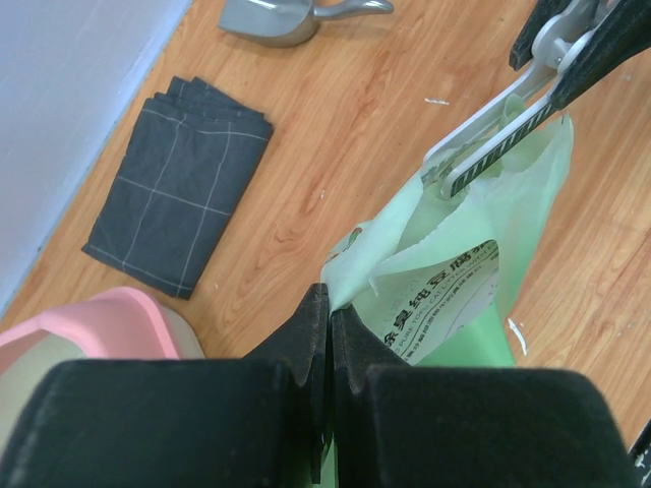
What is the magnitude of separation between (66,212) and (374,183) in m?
0.466

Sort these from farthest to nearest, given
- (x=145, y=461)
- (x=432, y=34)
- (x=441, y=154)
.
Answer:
(x=432, y=34) > (x=441, y=154) > (x=145, y=461)

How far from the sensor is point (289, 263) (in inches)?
17.38

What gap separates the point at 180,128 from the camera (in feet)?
1.650

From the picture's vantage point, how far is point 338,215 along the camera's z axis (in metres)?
0.433

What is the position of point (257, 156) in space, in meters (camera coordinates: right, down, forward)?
(-0.088, -0.109, 0.471)

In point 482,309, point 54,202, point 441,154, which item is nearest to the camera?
point 482,309

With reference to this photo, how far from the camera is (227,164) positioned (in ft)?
1.532

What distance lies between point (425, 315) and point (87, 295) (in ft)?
1.778

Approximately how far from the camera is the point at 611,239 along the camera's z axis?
1.115ft

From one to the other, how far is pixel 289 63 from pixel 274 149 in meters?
0.115

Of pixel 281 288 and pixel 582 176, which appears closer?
pixel 582 176

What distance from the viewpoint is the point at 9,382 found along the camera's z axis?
0.452 metres

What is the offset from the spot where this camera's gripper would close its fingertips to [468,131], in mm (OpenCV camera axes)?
(55, -64, 7)

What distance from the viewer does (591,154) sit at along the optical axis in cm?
35.8

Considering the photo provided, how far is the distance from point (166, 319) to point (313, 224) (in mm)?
180

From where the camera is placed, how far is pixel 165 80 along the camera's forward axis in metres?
0.564

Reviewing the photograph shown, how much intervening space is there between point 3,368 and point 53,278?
17.0cm

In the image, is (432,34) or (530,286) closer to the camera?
(530,286)

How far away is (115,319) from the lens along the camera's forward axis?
36.3cm

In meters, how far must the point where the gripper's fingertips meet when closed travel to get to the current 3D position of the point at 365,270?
0.031

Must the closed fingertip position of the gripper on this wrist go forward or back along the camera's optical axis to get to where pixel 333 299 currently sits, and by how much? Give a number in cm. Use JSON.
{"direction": "back", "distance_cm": 2.5}

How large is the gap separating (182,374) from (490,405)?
0.086ft

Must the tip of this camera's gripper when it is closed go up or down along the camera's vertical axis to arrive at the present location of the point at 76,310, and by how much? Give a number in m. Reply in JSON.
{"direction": "down", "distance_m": 0.038}

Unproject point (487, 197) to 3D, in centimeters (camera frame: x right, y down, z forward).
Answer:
(5.1, -1.6, 13.0)

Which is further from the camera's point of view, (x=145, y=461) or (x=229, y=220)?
(x=229, y=220)

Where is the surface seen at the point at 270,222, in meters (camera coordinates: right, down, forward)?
(-0.071, -0.029, 0.460)
